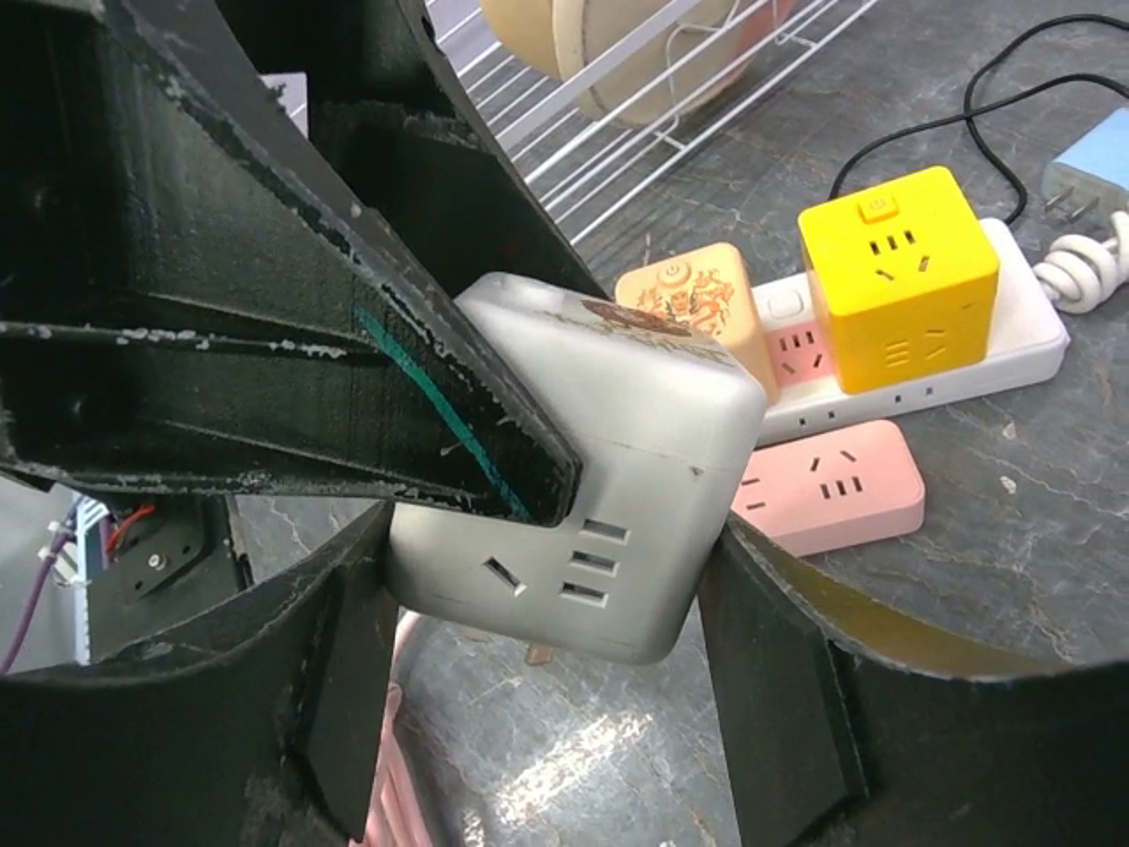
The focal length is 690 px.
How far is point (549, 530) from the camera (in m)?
0.119
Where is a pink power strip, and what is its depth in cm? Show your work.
Pixel: (837, 489)
Edges: (813, 436), (841, 547)
Size in pixels = √((841 - 813)² + (547 - 436)²) = 114 px
Physical size ≈ 4.8 cm
Distance from the camera = focal length × physical size / size in pixels = 690 × 4.8 / 114 = 29.1 cm
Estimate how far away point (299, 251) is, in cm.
9.1
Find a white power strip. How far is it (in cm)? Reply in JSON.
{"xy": [1029, 339], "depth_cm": 28.2}
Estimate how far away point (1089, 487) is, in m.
0.273
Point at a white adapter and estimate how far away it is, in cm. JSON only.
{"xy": [660, 413], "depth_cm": 11.1}
